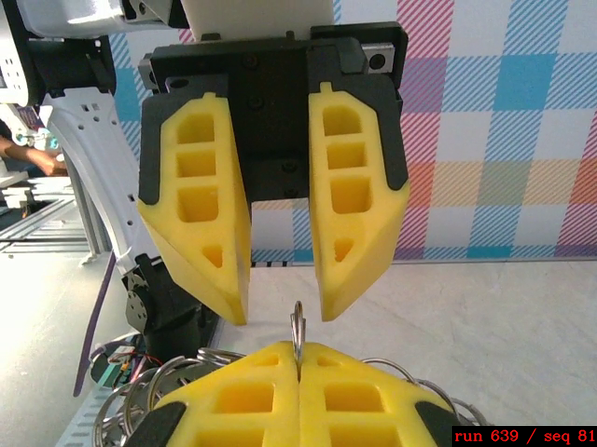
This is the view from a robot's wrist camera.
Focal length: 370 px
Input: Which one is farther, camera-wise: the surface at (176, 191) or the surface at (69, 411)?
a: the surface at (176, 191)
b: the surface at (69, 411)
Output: b
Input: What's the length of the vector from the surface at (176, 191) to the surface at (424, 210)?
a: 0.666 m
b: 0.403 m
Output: a
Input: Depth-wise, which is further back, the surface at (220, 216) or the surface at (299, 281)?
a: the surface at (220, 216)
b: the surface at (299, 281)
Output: b
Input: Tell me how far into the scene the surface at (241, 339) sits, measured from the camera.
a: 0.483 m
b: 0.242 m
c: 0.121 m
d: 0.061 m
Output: a
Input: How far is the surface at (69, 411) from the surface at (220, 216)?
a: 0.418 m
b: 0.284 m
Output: a
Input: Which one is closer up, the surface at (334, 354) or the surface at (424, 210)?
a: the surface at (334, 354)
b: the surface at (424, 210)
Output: a
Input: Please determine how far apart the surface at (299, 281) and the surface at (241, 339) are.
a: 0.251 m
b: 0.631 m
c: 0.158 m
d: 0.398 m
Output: c
